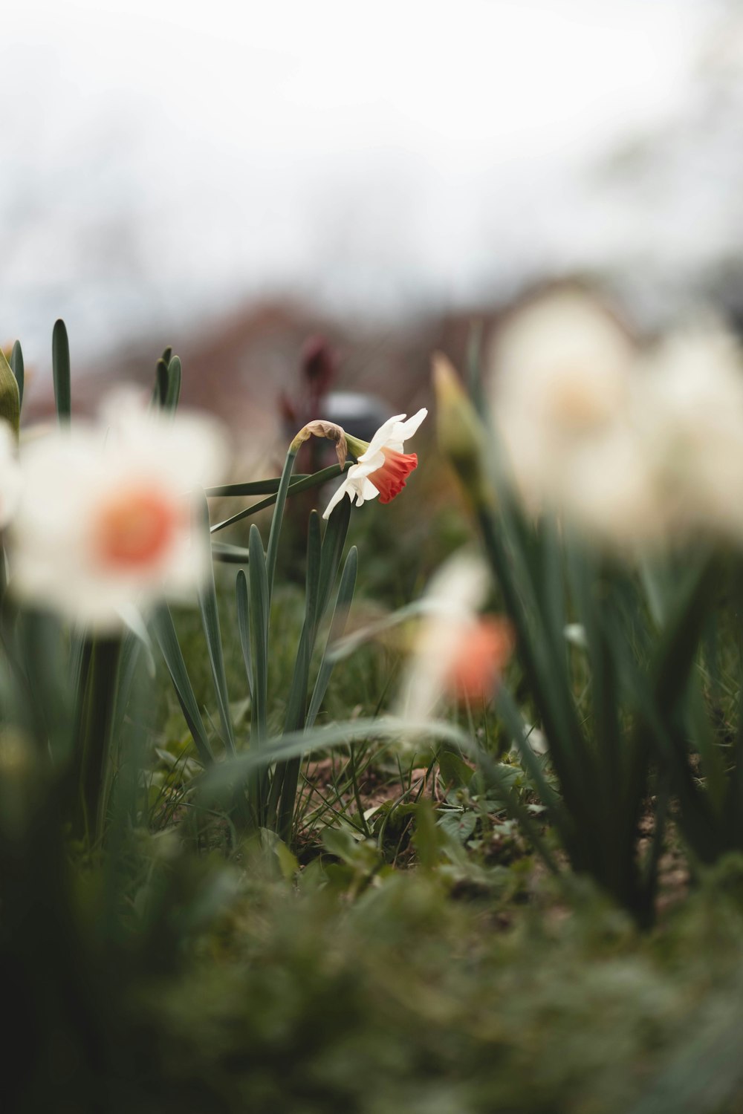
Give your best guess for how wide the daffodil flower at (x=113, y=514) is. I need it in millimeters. About 81 millimeters
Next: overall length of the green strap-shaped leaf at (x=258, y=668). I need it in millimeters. About 150 millimeters
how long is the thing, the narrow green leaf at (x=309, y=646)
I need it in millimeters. About 172 millimeters
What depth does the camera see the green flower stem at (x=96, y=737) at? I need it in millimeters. About 544 millimeters
